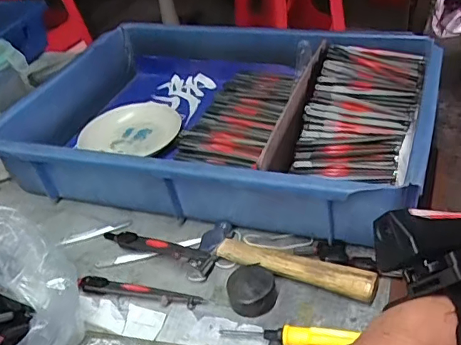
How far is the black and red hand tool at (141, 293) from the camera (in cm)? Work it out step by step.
Opposite edges: (78, 282), (204, 302)
Real span across the view ≈ 10.8 cm
Span in pixels = √((204 − 78)² + (302 − 282)²) = 128 px
Focal length ≈ 500 px
Depth = focal length × real span ÷ span in pixels = 500 × 10.8 ÷ 128 = 42.2 cm
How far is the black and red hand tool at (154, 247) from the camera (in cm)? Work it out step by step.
Opposite edges: (106, 232), (212, 268)
Real span across the view ≈ 10.1 cm
Span in pixels = √((212 − 106)² + (268 − 232)²) = 112 px
Depth = focal length × real span ÷ span in pixels = 500 × 10.1 ÷ 112 = 45.1 cm
